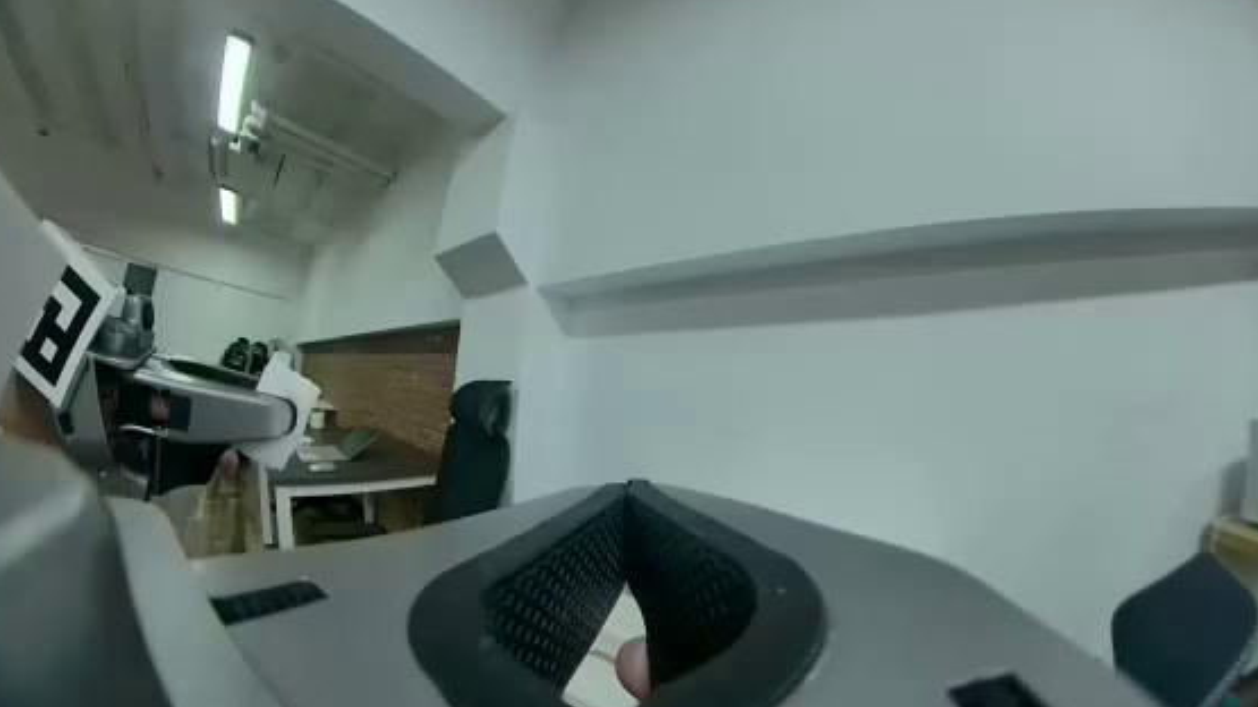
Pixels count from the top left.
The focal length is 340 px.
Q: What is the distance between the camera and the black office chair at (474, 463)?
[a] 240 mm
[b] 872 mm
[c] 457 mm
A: b
